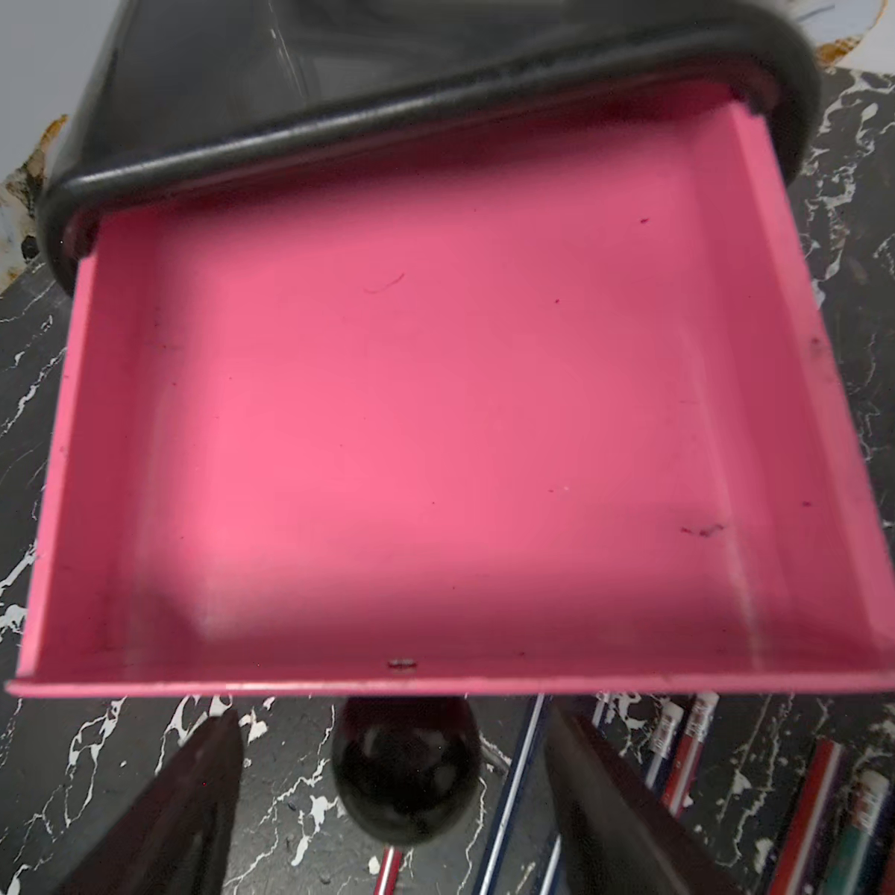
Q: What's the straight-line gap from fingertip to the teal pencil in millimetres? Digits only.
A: 194
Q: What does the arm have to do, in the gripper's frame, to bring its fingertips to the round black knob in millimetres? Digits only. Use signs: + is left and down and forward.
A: -1, 1, 0
